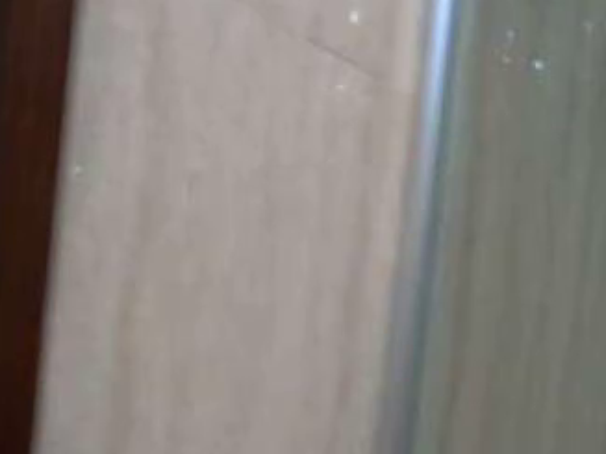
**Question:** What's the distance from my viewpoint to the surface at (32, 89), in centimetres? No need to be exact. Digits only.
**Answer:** 54

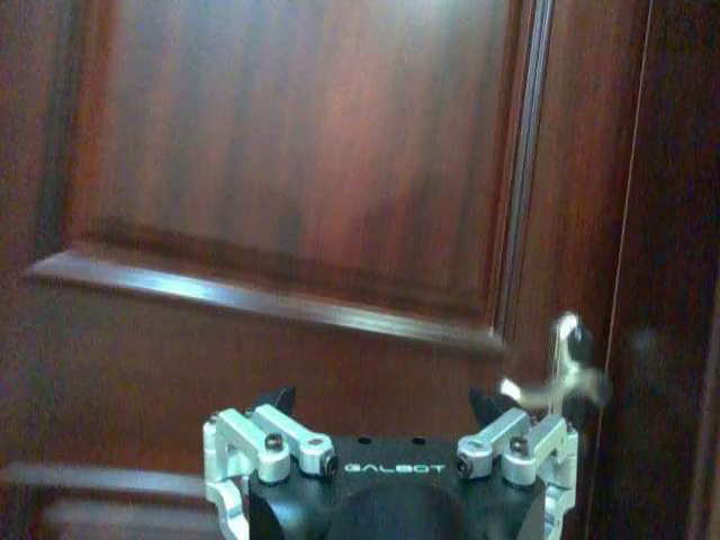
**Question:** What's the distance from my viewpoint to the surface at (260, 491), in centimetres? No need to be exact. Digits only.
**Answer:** 12

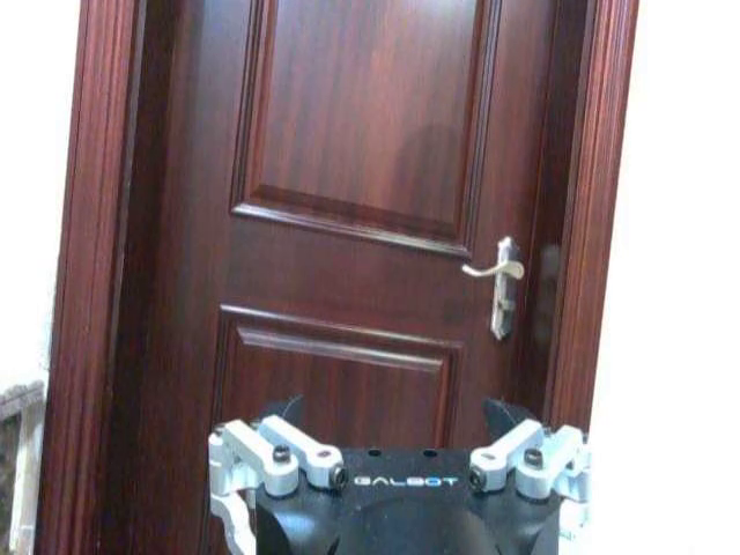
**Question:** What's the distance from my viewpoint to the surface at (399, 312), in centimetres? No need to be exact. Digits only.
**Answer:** 68

